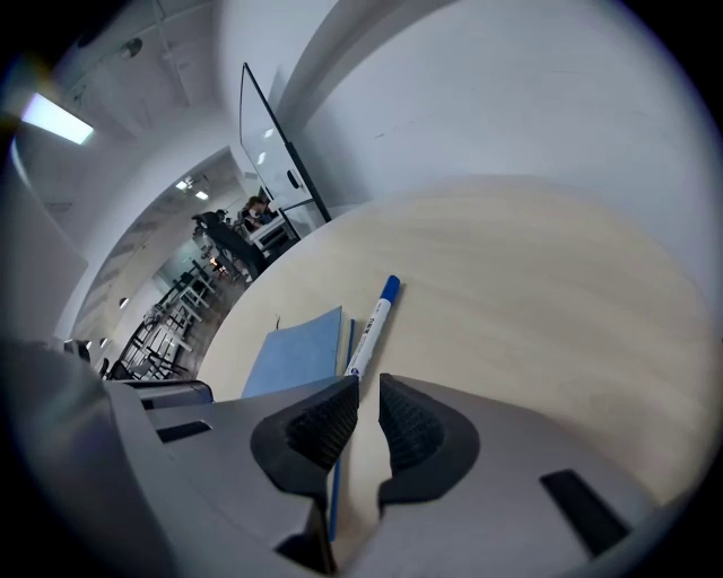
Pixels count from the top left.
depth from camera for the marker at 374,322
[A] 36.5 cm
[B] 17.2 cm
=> [B]
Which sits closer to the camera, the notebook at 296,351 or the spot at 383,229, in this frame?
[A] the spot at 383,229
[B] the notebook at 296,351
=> [B]
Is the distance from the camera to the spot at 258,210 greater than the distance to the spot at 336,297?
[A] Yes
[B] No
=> [A]
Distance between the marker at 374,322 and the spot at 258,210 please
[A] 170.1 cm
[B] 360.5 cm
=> [B]
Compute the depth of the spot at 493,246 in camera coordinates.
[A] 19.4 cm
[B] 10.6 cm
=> [A]
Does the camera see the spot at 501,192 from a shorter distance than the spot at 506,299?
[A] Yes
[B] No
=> [B]
